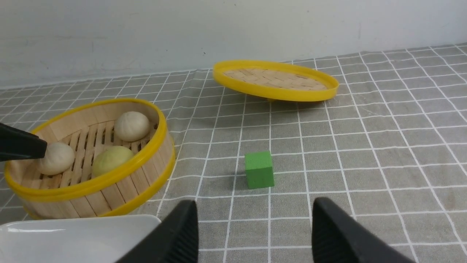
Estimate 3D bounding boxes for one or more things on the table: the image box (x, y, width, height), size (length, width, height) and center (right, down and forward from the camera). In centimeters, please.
green block: [245, 151, 29, 38], [3.4, 3.3, 3.3], [3.4, 5.2, 43.1] cm

